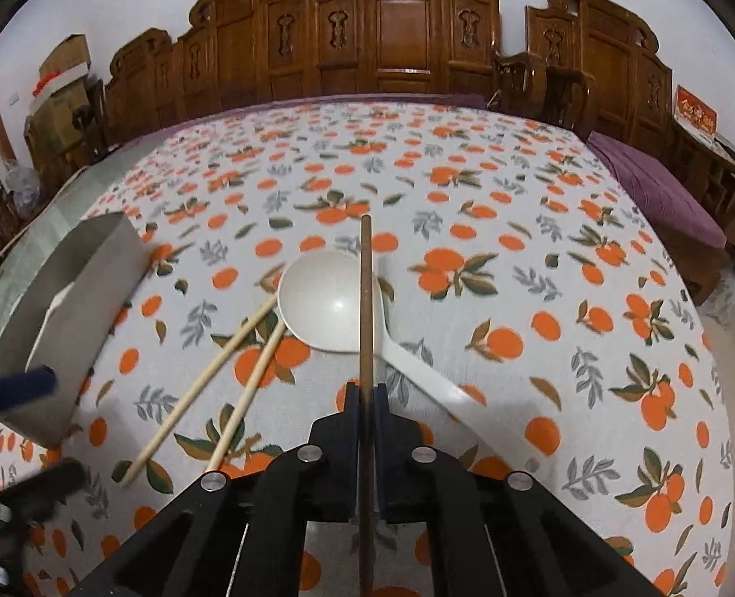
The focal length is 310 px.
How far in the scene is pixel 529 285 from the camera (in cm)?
18.9

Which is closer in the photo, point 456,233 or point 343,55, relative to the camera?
point 456,233

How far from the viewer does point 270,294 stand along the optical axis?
19.6cm

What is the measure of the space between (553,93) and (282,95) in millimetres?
994

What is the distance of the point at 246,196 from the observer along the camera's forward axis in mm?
286

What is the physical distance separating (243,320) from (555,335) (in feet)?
0.638

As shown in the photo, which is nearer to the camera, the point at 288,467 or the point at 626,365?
the point at 288,467

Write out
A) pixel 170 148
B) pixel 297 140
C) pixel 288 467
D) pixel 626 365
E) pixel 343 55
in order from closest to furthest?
pixel 288 467, pixel 626 365, pixel 297 140, pixel 170 148, pixel 343 55

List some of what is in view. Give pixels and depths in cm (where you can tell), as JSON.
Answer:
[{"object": "dark chopstick", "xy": [366, 301], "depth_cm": 14.4}, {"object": "cardboard box", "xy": [64, 60]}]

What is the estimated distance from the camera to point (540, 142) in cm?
37.1

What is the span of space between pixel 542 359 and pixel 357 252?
14.0 cm

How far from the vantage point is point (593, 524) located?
0.292ft

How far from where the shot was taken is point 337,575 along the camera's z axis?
0.091 m

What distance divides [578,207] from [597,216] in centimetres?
2.3

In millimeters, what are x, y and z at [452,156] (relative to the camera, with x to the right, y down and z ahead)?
(96, -163, 318)

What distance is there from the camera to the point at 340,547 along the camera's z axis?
10.1cm

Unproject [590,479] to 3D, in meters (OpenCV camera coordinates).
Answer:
(0.114, 0.089, 0.105)

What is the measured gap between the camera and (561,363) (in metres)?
0.150
